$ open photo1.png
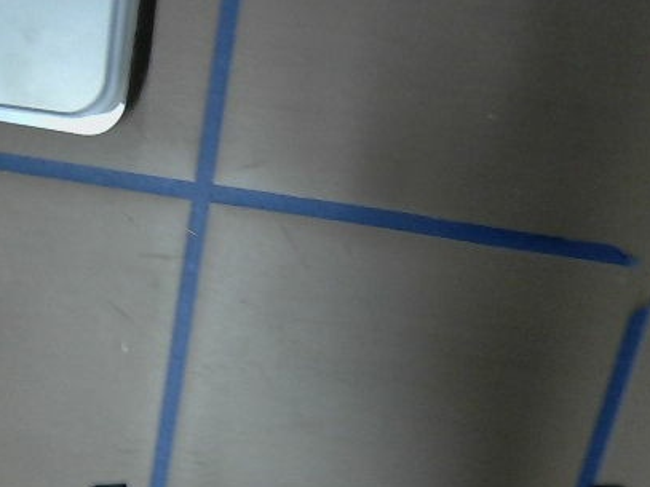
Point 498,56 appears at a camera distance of 413 mm.
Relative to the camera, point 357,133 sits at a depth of 421 mm.
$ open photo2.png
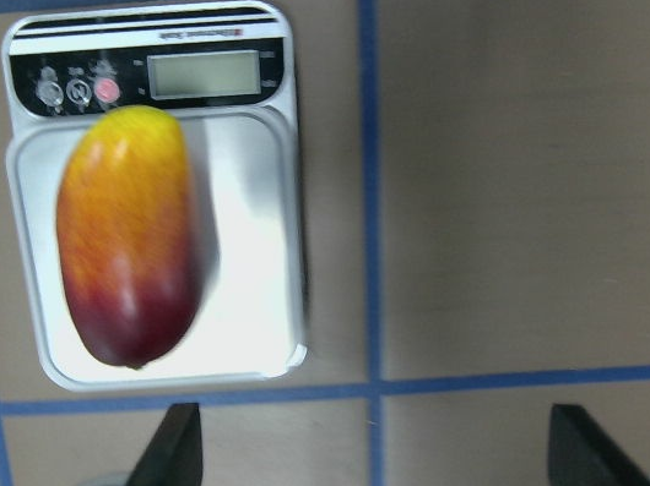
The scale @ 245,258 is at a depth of 312 mm.
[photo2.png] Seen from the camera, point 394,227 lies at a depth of 323 mm.
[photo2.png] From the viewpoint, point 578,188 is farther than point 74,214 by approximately 68 mm.
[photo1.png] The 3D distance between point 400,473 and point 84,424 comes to 197 mm.
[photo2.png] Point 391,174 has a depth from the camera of 315 mm.
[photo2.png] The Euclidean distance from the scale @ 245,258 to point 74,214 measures 92 mm.
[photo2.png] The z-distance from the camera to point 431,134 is 310 mm.
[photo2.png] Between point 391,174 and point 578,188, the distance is 105 mm.
